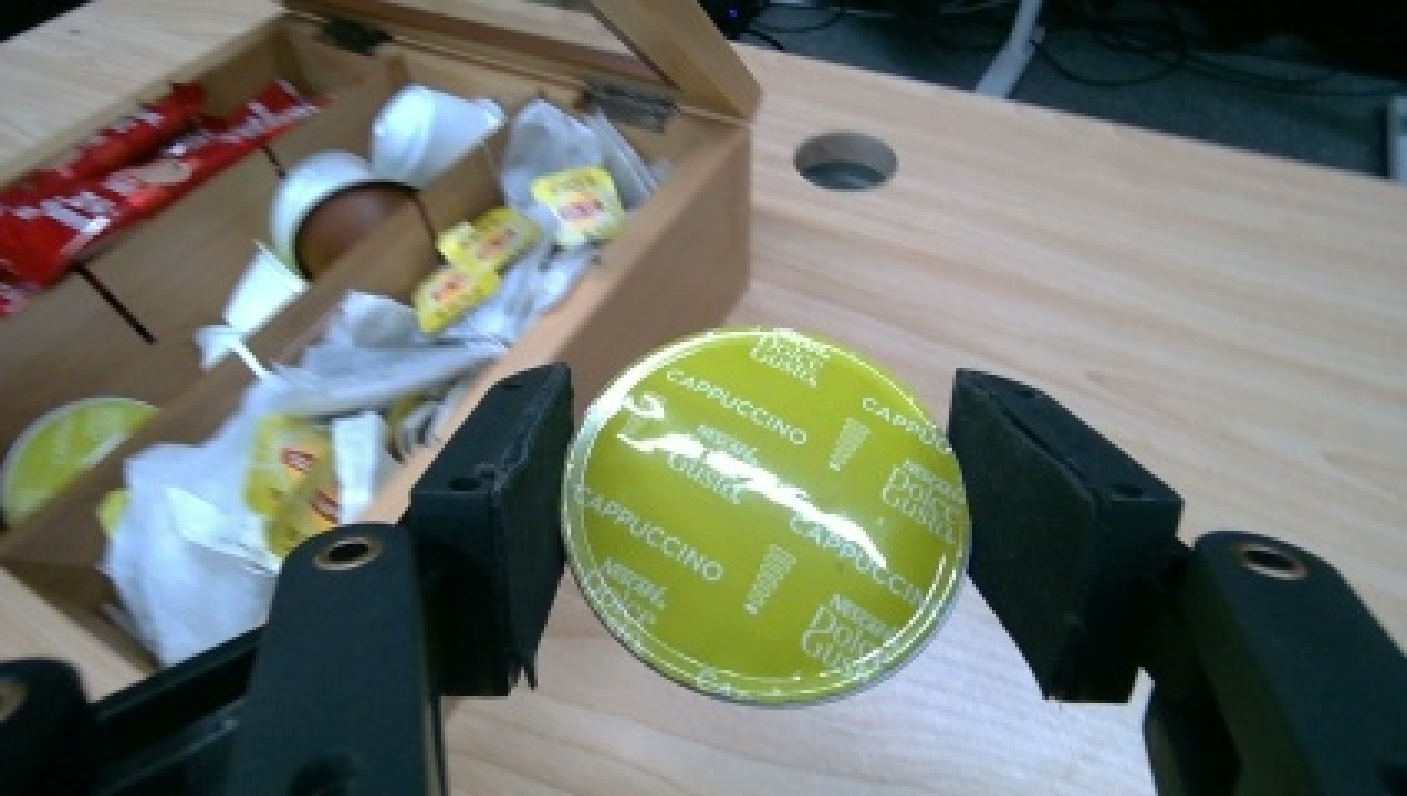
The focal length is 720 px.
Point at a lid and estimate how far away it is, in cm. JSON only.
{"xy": [529, 34], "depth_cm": 25.4}
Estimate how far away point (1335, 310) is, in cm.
27.6
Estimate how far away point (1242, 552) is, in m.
0.065
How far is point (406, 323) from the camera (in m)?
0.217
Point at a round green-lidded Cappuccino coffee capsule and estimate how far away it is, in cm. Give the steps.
Position in the image: (764, 502)
Edge pixels: (565, 517), (967, 517)
Size in pixels = 967 − 565 = 402 px
True size ≈ 4.5 cm
Distance = focal length × true size ÷ size in pixels = 720 × 4.5 ÷ 402 = 8.1 cm
